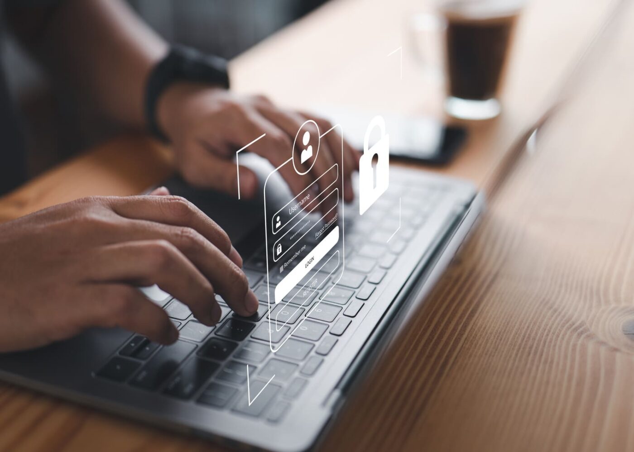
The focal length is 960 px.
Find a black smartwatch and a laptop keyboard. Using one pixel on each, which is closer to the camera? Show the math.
Black smartwatch: pixel (180, 72), depth ≈ 83.0 cm
Laptop keyboard: pixel (250, 337), depth ≈ 54.9 cm
Depths: 54.9 < 83.0
Closer: laptop keyboard
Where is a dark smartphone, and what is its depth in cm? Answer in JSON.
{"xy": [402, 135], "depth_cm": 83.8}
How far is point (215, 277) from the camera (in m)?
0.539
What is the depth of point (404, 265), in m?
0.631
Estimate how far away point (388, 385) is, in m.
0.550
